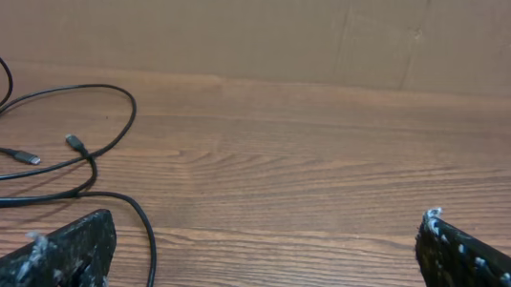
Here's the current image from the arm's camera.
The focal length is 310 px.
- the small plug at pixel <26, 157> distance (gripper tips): 38.1cm
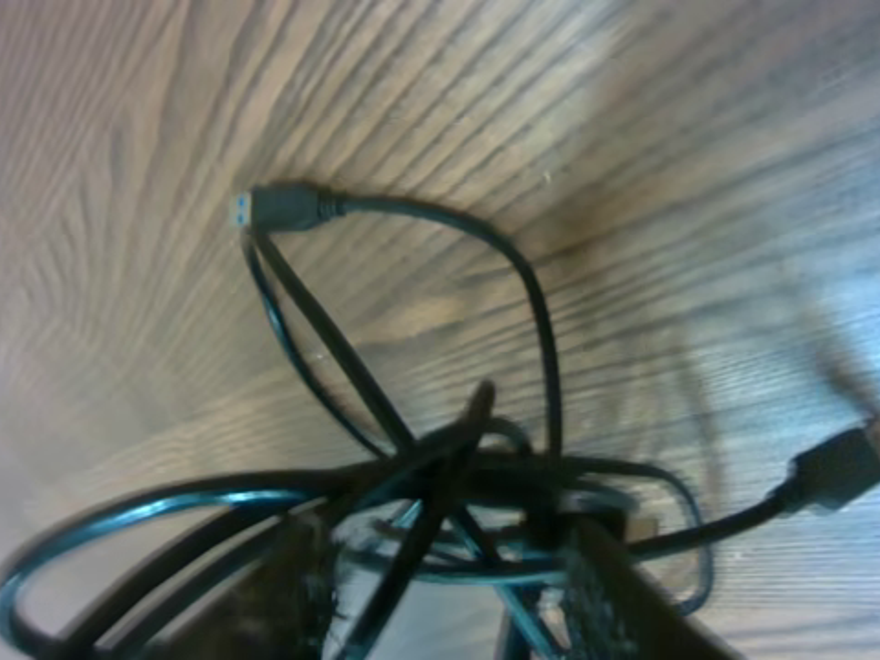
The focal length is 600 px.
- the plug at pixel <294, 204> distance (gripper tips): 15.1cm
